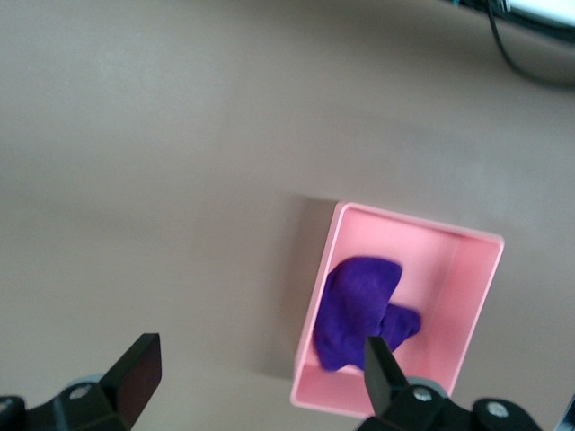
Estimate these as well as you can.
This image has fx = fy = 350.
Camera distance of the spot at (521, 233)? A rough figure will do.
0.59 metres
What's the depth to the pink bin near (310, 314)? A rough figure will do.
0.56 metres
How much distance separates the camera from the spot at (557, 205)? A rough figure will do.
0.59 metres
At what distance from the camera does the spot at (325, 235) appear? A rough figure will do.
0.59 metres
Report the point-to-point distance between the pink bin near (310, 314) and the spot at (557, 205). A rough figure will do.
0.46 metres
